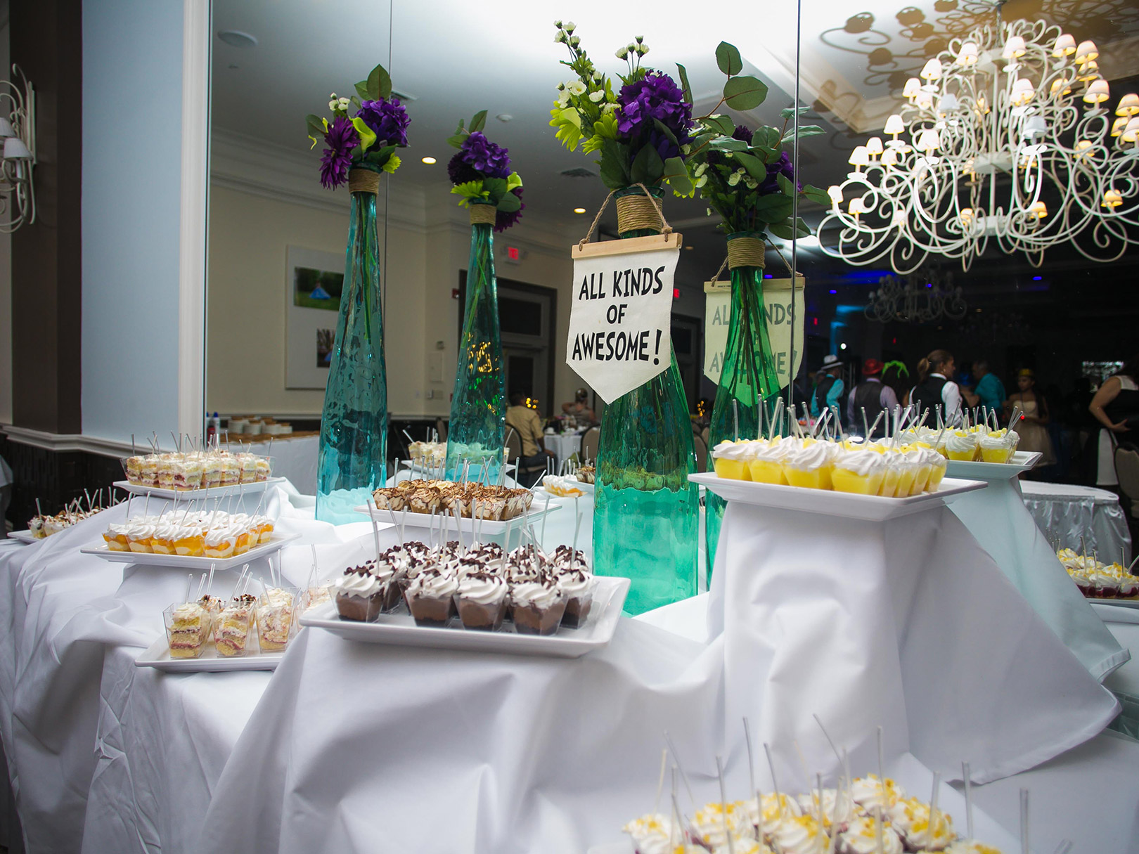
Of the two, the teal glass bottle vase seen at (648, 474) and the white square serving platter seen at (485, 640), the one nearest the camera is the white square serving platter.
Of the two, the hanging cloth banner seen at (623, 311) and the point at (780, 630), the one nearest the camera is the point at (780, 630).
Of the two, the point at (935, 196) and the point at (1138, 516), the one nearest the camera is the point at (1138, 516).
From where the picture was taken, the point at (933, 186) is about 127.2 centimetres away.
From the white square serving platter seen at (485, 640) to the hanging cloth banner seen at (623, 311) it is 41.4 centimetres.
